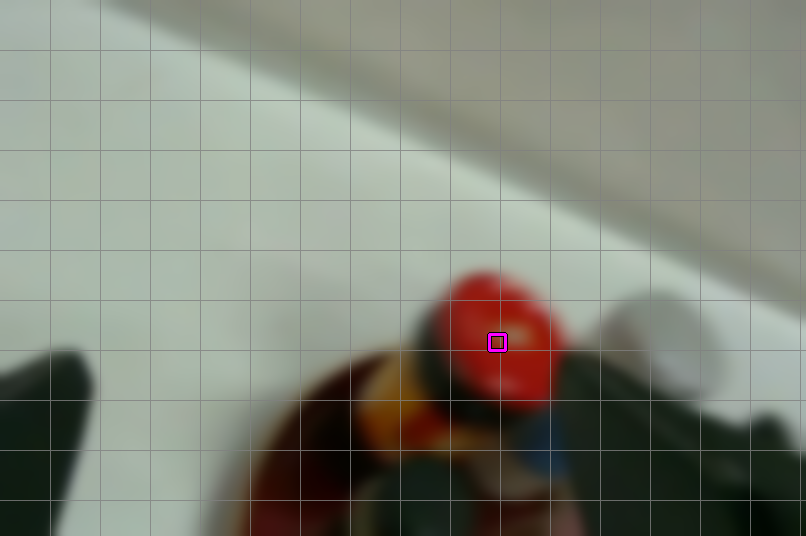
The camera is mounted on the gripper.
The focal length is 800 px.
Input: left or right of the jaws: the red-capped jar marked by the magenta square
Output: I'm going with right.
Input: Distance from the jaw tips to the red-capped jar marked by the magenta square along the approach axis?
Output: Close to 11.4 centimetres.
